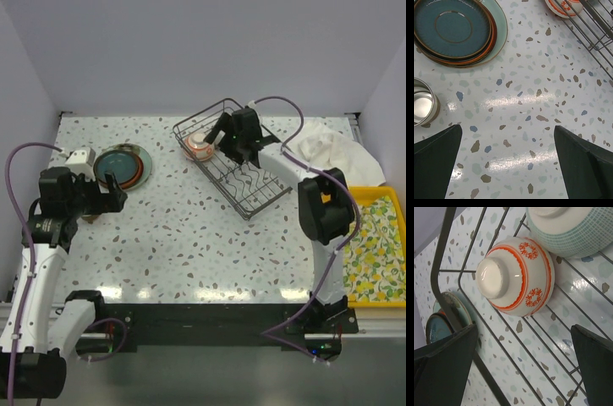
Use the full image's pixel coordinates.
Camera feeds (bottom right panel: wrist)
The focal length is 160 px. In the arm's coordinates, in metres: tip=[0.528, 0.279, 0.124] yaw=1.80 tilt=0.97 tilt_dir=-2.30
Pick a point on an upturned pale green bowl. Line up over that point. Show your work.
Upturned pale green bowl: at (580, 225)
Spot straight below the gripper: (571, 314)
Error right in the image ~ 0.036 m
Error up in the image ~ 0.089 m
Image right, in the arm's axes = (cos(yaw), sin(yaw)) = (cos(1.80), sin(1.80)) = (-0.227, 0.974)
Image up, in the arm's axes = (-sin(yaw), cos(yaw)) = (-0.974, -0.227)
Move = error right * image right + error up * image up = 0.036 * (-0.227, 0.974) + 0.089 * (-0.974, -0.227) = (-0.095, 0.015) m
Target = tip + move = (0.528, 0.279) + (-0.095, 0.015) = (0.433, 0.294) m
Length of the move = sqrt((-0.095)**2 + 0.015**2) = 0.096 m
Lined up to begin with (within 0.02 m)? 0.096 >= 0.02, so no
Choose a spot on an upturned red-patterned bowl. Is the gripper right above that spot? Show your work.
Upturned red-patterned bowl: at (513, 275)
Spot straight below the gripper: (571, 314)
Error right in the image ~ -0.035 m
Error up in the image ~ 0.050 m
Image right, in the arm's axes = (cos(yaw), sin(yaw)) = (cos(1.80), sin(1.80)) = (-0.227, 0.974)
Image up, in the arm's axes = (-sin(yaw), cos(yaw)) = (-0.974, -0.227)
Move = error right * image right + error up * image up = -0.035 * (-0.227, 0.974) + 0.050 * (-0.974, -0.227) = (-0.041, -0.045) m
Target = tip + move = (0.528, 0.279) + (-0.041, -0.045) = (0.487, 0.234) m
Length of the move = sqrt((-0.041)**2 + (-0.045)**2) = 0.061 m
Lined up (within 0.02 m)? 0.061 >= 0.02, so no
